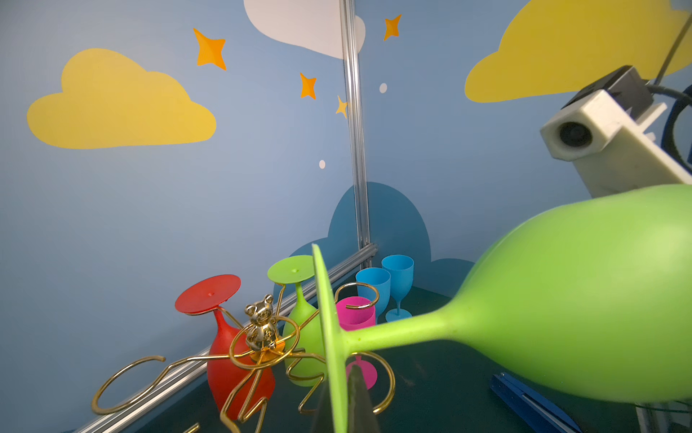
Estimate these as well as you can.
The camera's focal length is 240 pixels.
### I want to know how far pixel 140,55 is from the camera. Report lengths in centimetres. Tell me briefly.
Roughly 40 centimeters from the viewpoint.

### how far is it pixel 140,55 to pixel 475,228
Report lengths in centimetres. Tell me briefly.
Close to 81 centimeters.

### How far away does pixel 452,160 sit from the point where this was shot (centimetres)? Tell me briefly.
I'd estimate 67 centimeters.

